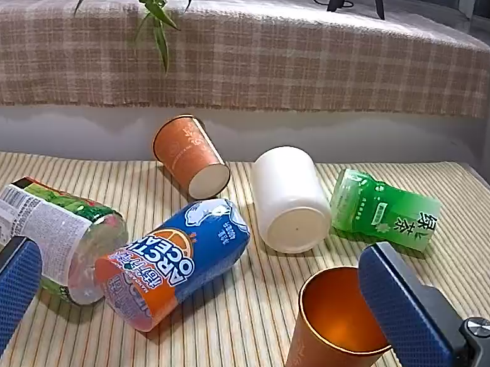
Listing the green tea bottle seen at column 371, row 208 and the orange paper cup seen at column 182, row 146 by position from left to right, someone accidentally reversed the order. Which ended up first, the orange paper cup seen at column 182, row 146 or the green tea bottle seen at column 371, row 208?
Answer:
the green tea bottle
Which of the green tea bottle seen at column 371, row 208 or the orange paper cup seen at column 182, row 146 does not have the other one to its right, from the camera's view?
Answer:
the green tea bottle
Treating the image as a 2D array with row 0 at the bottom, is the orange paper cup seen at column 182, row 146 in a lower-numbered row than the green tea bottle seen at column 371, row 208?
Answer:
no
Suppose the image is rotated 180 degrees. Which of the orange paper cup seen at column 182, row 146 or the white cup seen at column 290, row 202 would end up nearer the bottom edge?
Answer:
the orange paper cup
